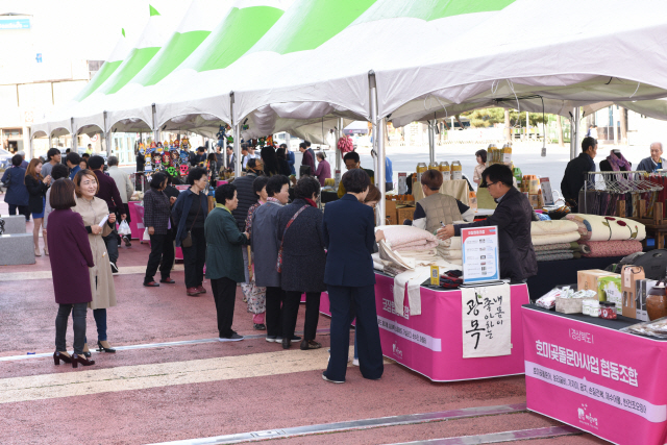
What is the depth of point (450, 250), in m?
6.527
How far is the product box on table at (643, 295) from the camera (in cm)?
433.2
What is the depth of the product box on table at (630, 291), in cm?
440.6
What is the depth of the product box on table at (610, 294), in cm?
462.1
